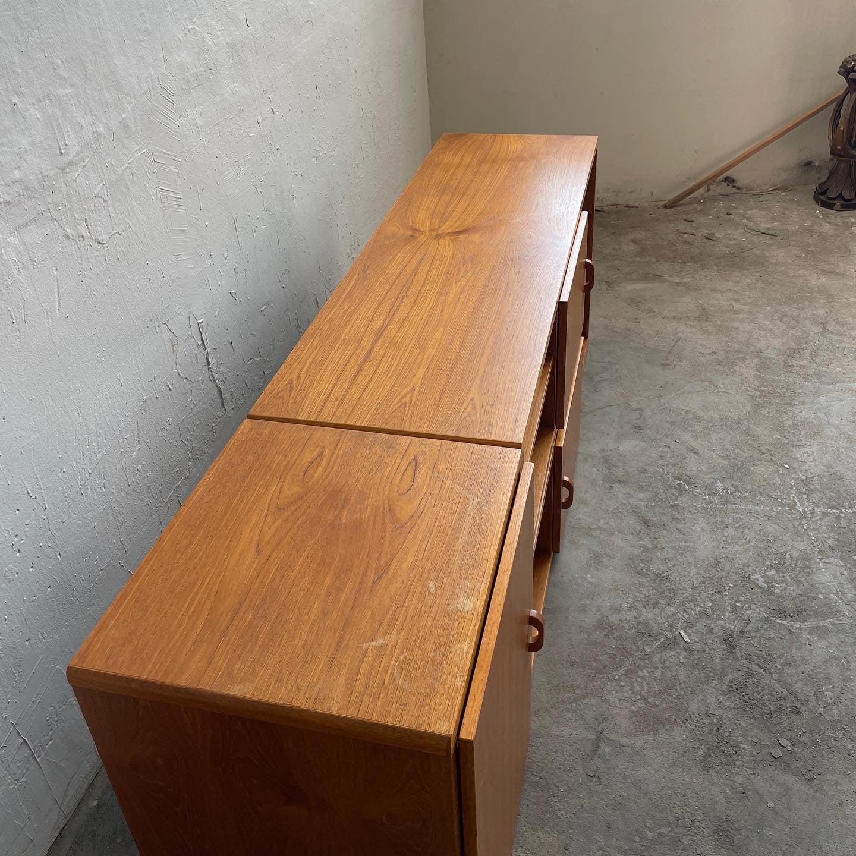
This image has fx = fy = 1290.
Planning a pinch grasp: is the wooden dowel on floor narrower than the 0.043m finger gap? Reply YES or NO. YES
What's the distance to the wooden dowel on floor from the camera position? ~3.68m
